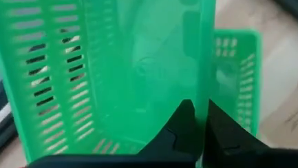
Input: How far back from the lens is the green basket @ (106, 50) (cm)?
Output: About 19.0 cm
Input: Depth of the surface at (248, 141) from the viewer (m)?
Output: About 0.063 m
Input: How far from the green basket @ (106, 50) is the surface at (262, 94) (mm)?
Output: About 174 mm
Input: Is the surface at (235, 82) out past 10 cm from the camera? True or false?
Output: True
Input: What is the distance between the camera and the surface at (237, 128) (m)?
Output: About 0.072 m
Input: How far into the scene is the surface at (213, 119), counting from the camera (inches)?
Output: About 3.2 in
